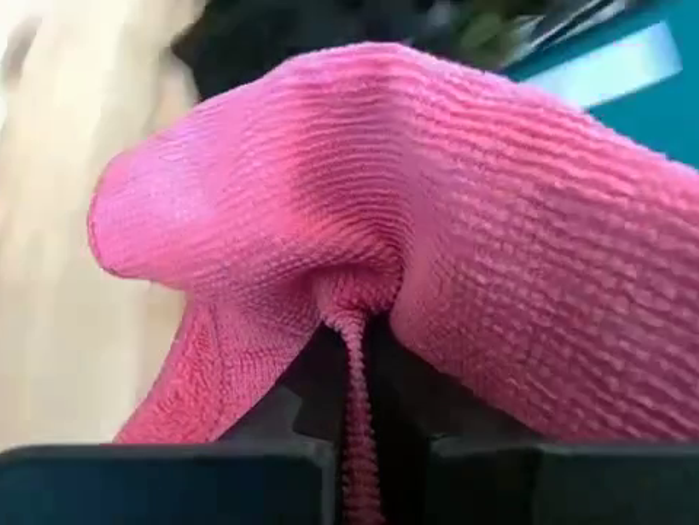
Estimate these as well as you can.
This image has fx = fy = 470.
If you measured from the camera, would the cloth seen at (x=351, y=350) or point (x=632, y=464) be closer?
point (x=632, y=464)
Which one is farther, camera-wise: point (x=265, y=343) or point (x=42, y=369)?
point (x=42, y=369)
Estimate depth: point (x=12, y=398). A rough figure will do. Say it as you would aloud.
twenty centimetres
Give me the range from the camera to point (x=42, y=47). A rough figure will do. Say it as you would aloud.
twenty-six centimetres
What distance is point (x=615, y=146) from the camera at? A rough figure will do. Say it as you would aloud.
seven centimetres
